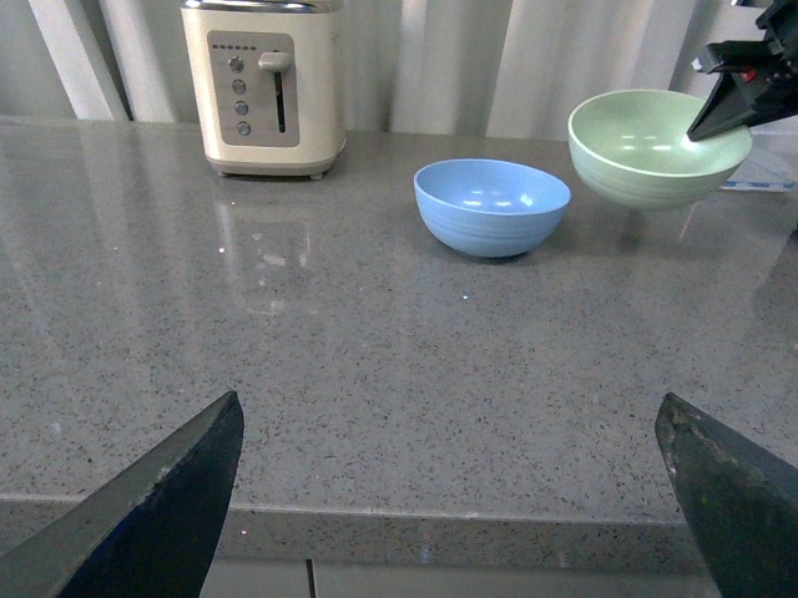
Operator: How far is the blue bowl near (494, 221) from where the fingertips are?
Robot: approx 29.4cm
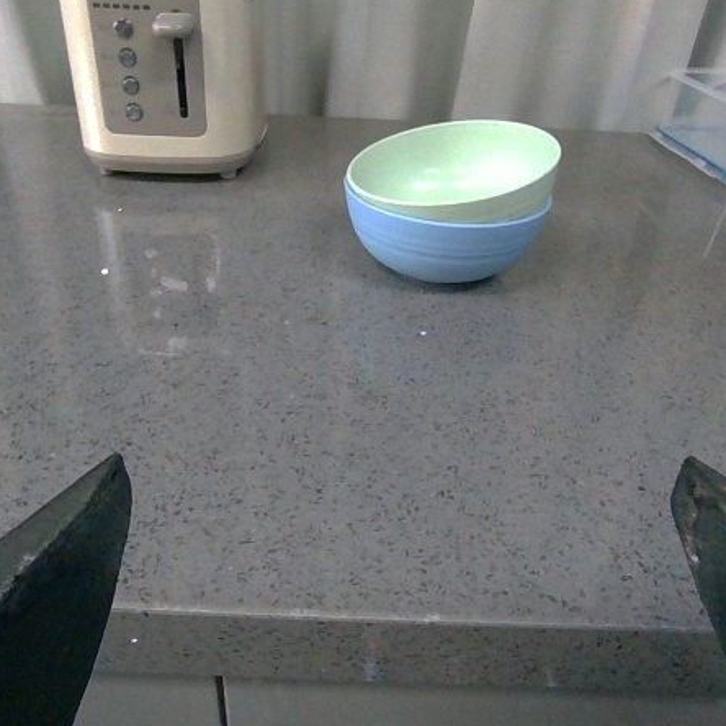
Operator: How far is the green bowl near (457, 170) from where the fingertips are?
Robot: approx 41.0cm
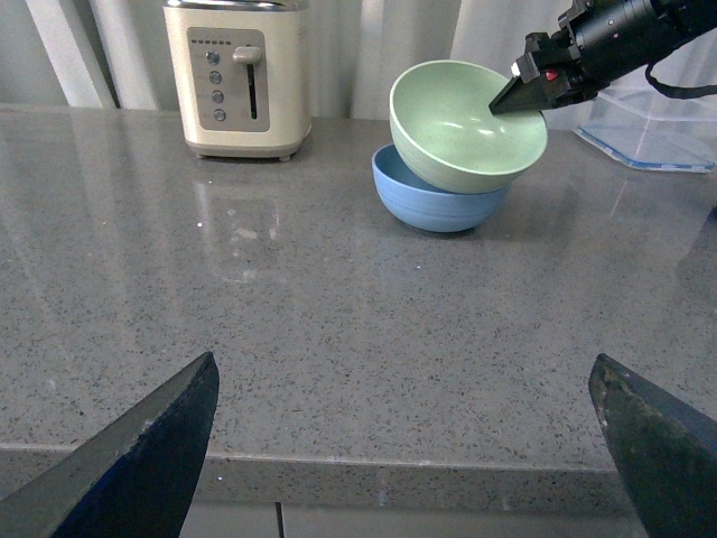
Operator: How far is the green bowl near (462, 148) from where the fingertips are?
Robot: approx 38.4cm
